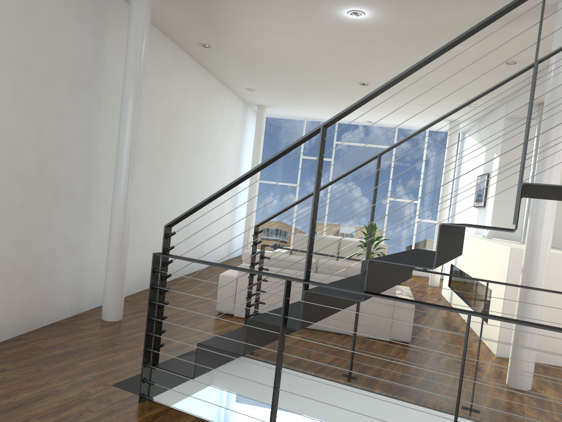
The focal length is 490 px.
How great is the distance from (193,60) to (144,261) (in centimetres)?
223

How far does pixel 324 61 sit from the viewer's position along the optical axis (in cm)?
477

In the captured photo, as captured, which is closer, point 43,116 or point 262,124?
point 43,116

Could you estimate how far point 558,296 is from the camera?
12.0 feet

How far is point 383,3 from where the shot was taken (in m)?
3.29

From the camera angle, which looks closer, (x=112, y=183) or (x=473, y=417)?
(x=473, y=417)

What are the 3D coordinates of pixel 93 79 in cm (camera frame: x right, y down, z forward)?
(-134, -103, 347)

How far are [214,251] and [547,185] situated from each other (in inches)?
216

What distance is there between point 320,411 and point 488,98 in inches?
165

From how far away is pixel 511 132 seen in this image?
549 cm

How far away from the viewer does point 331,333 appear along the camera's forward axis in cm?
388

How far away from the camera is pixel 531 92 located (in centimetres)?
161

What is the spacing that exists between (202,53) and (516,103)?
10.9 feet

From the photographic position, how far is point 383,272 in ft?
6.85

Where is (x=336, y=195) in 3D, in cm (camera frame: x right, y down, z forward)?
(95, -48, 834)

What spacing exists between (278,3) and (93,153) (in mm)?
1729

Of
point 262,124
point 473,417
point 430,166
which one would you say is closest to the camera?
point 473,417

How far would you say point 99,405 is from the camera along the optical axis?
2210 mm

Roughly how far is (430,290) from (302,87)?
320 cm

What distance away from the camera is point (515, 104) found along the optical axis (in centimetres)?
517

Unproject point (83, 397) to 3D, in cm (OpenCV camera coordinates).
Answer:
(-92, 81, 227)

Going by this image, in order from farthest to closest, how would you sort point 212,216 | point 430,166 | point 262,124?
point 430,166 > point 262,124 > point 212,216
